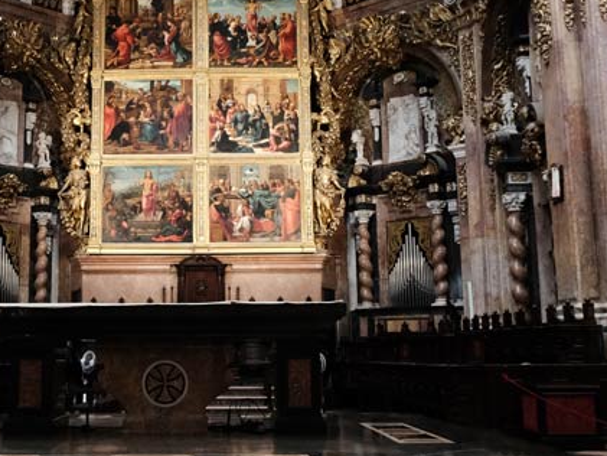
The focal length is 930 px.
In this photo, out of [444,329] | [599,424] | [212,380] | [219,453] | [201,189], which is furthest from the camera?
[201,189]

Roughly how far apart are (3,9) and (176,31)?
376 centimetres

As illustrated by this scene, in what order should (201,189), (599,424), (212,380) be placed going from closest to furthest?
1. (212,380)
2. (599,424)
3. (201,189)

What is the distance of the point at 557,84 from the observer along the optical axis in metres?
13.1

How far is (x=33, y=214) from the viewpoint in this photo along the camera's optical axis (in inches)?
771

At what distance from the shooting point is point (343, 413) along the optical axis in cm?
1251

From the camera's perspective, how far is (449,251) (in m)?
19.1

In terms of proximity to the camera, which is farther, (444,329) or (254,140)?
(254,140)

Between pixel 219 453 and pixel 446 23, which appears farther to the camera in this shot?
pixel 446 23

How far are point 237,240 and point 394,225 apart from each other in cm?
337

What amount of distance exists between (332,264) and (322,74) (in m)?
4.14

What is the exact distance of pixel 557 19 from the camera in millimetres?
12996

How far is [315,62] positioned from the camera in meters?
20.4

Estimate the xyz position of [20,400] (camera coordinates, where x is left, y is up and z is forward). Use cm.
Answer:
(256, -156, 824)

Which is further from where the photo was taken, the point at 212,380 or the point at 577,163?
the point at 577,163

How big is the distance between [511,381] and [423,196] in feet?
30.7

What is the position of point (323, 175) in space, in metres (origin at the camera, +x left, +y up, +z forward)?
(-0.39, 1.12, 19.76)

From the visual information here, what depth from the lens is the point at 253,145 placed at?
19.9m

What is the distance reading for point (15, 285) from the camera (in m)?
18.9

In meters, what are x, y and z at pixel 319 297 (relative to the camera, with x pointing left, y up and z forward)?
(-0.29, -1.41, 19.17)

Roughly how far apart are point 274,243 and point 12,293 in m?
5.55

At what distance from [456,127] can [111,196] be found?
716 centimetres

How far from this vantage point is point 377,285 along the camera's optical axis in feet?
66.4
